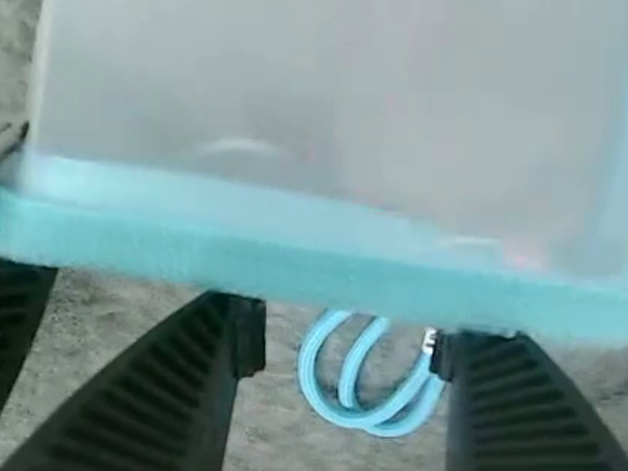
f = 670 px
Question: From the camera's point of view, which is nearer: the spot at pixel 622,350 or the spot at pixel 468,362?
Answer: The spot at pixel 468,362

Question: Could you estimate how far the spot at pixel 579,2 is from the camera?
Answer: Approximately 156 millimeters

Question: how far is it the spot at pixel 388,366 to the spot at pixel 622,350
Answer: Approximately 80 millimeters

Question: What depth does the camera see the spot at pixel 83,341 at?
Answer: Approximately 237 millimeters

